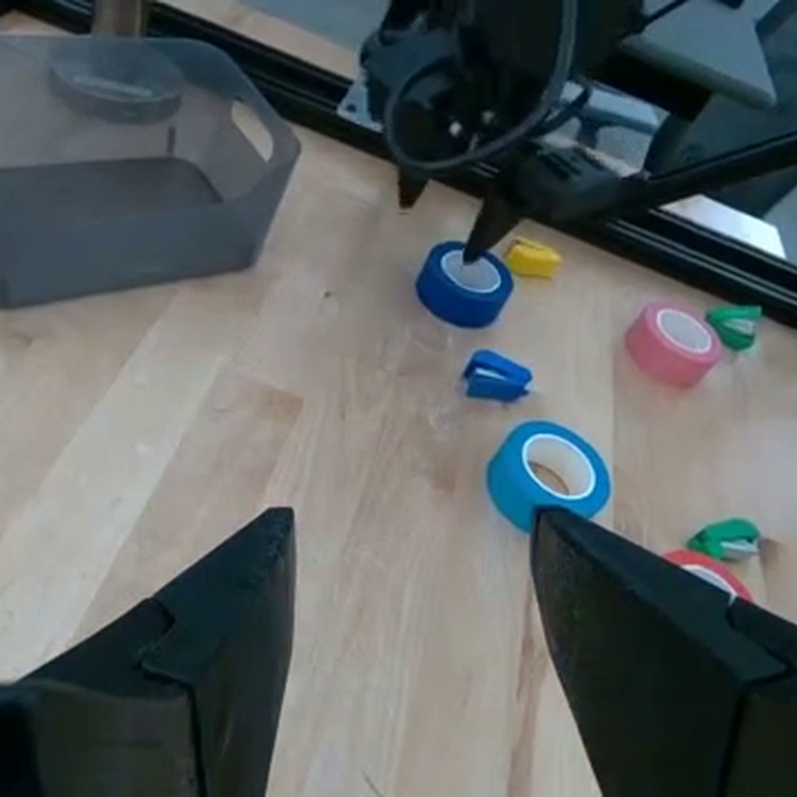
(1) Of the two ends of the x-interval covering the pink tape roll located at [671, 342] and the blue tape roll located at [543, 443], which, left or right, is set by the blue tape roll located at [543, 443]?
Solution: left
(2) Splitting the image with a vertical line between the blue tape roll located at [543, 443] and the pink tape roll located at [671, 342], is the pink tape roll located at [671, 342] in the left or right part?
Solution: right
